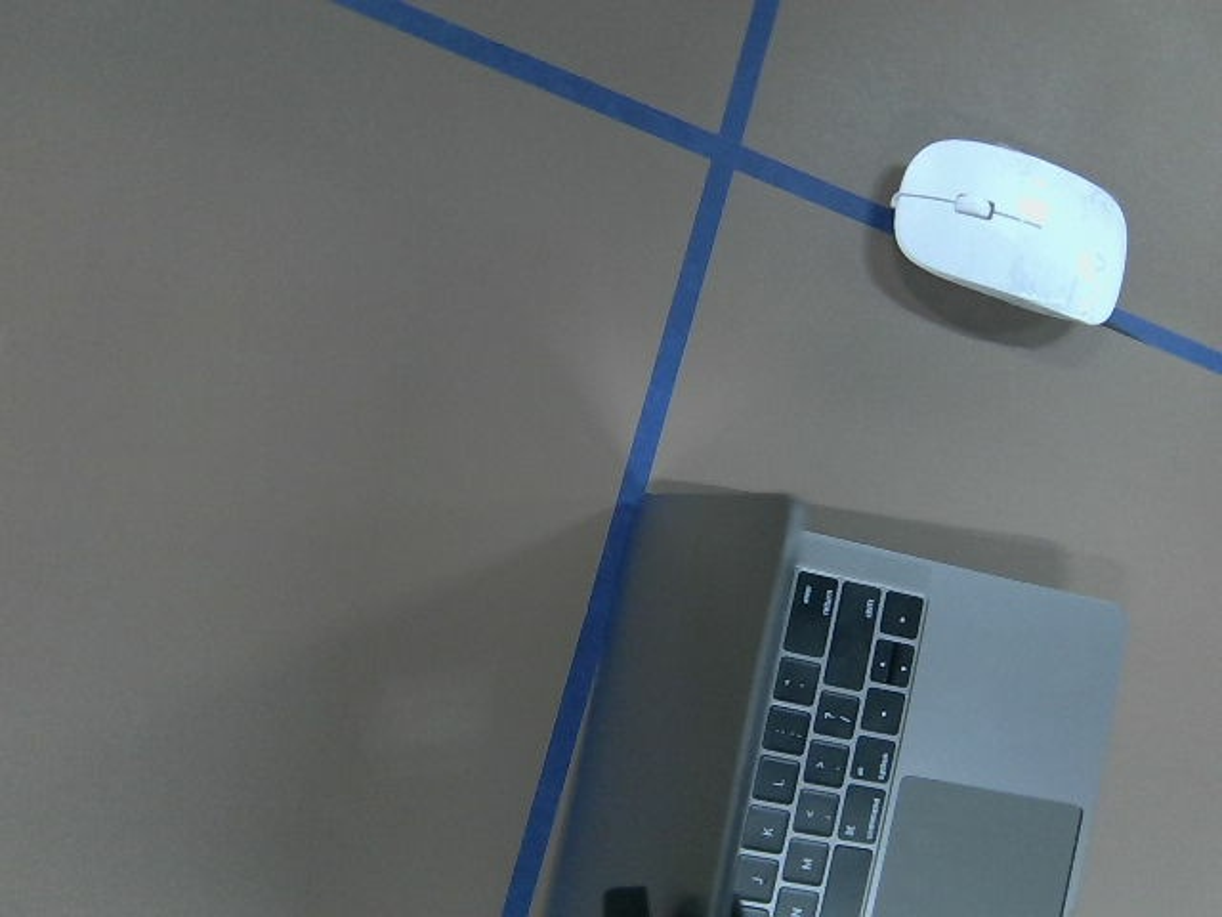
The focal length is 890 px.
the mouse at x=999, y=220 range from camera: 0.348 m
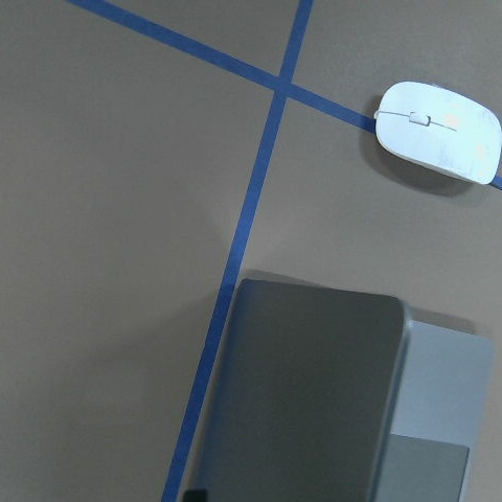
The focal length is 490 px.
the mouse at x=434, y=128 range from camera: 0.345 m
